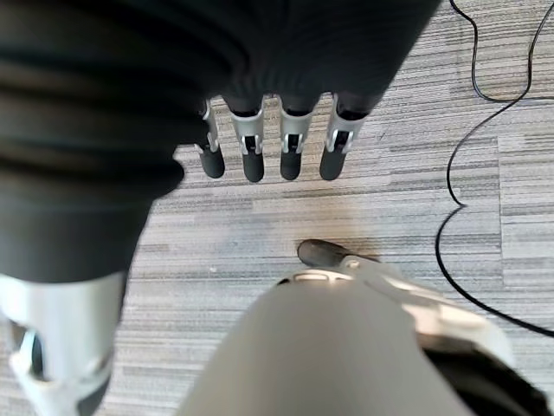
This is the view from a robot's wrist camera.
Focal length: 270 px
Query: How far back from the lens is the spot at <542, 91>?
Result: Around 52.6 centimetres.
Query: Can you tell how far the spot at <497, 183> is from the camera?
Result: Around 54.8 centimetres.
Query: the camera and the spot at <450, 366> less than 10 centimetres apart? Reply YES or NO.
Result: NO.
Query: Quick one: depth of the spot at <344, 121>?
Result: Around 12.1 centimetres.
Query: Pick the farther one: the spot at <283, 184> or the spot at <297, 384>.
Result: The spot at <283, 184>.
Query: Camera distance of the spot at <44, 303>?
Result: Around 6.7 centimetres.
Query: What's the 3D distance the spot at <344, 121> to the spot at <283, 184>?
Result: Around 48.6 centimetres.
